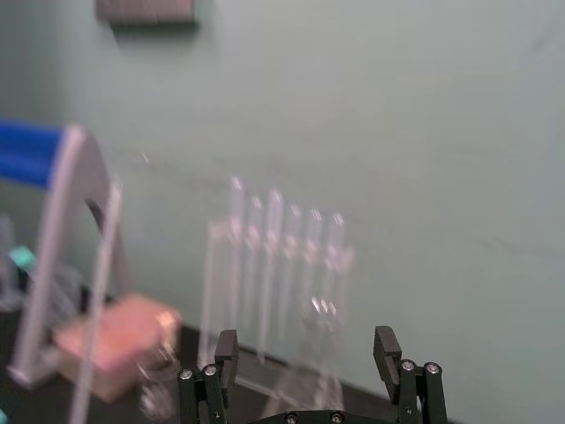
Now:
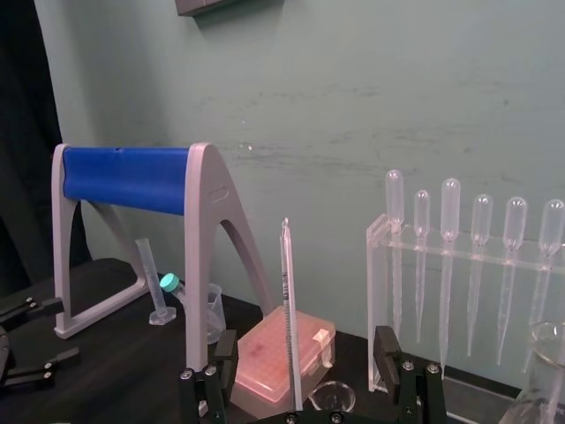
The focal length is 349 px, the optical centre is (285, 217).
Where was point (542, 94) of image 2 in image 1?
[377, 155]
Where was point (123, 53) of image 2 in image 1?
[29, 39]
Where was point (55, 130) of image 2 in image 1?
out of view
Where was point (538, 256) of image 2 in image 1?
[327, 257]
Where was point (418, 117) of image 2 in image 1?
[292, 157]
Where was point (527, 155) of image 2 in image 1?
[365, 200]
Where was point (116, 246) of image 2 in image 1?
out of view
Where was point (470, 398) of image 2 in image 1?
[280, 378]
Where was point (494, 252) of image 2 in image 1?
[301, 252]
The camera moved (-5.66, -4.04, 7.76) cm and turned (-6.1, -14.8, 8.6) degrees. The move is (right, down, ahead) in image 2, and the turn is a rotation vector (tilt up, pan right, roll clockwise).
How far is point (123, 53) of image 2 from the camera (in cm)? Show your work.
Match in image 1: (29, 39)
Lens distortion: small
Corrected for the turn = (29, 39) rotated by (6.1, 14.8, -8.6) degrees = (116, 51)
Shift in x = 116 - 123 = -7 px, too small to triangulate
Estimated depth ≈ 92.7 cm
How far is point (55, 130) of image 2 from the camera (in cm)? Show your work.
Match in image 1: out of view, so can't triangulate
Estimated depth ≈ 100.2 cm
